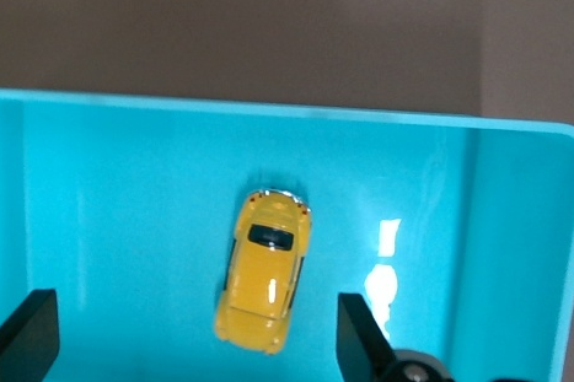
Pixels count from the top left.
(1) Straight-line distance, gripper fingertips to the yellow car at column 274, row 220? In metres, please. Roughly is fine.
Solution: Approximately 0.13 metres.
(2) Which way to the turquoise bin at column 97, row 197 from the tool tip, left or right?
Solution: Left.
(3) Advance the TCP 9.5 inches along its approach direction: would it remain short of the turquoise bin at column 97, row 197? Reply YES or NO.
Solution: NO.
